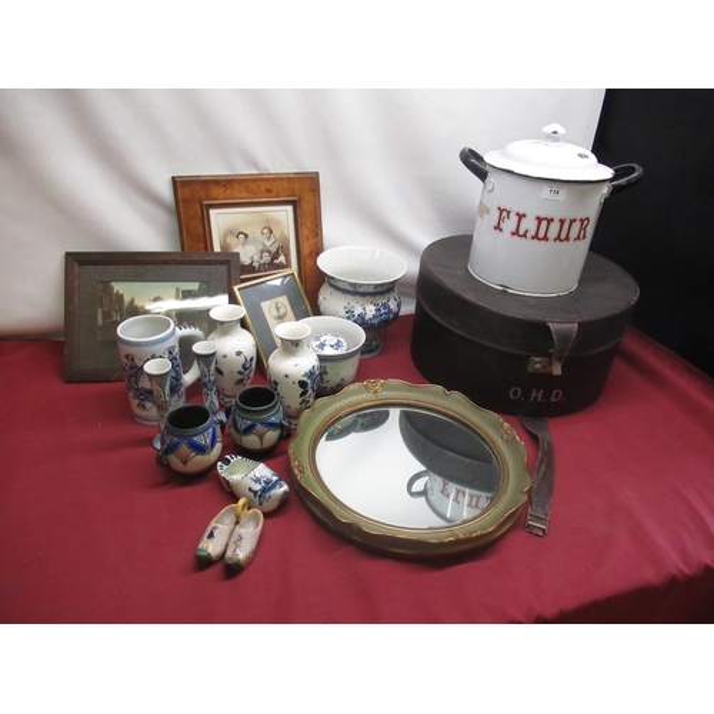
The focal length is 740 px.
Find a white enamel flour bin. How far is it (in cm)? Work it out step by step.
Position in the image: (539, 213)
Opposite edges: (500, 289), (573, 144)
Apparent size = sqrt((573 - 500)^2 + (289 - 144)^2) = 162 px
Physical size: about 30.1 cm
Distance = focal length * physical size / apparent size = 740 * 30.1 / 162 = 137.5 cm
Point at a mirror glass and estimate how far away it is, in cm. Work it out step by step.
Position in the image: (407, 466)
Opposite edges: (316, 449), (500, 483)
Apparent size = sqrt((500 - 316)^2 + (483 - 449)^2) = 187 px
Physical size: about 33.3 cm
Distance = focal length * physical size / apparent size = 740 * 33.3 / 187 = 131.8 cm
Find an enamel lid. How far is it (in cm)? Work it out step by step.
Position in the image: (550, 159)
Opposite edges: (486, 154), (611, 169)
Apparent size = sqrt((611 - 486)^2 + (169 - 154)^2) = 126 px
Physical size: about 23.1 cm
Distance = focal length * physical size / apparent size = 740 * 23.1 / 126 = 135.7 cm
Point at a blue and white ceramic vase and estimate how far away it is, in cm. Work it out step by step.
Position in the image: (361, 289)
Opposite edges: (344, 246), (380, 350)
Apparent size = sqrt((380 - 344)^2 + (350 - 246)^2) = 110 px
Physical size: about 22.8 cm
Distance = focal length * physical size / apparent size = 740 * 22.8 / 110 = 153.4 cm
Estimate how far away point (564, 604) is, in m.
1.147
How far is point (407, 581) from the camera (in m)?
1.153
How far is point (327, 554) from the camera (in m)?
1.183
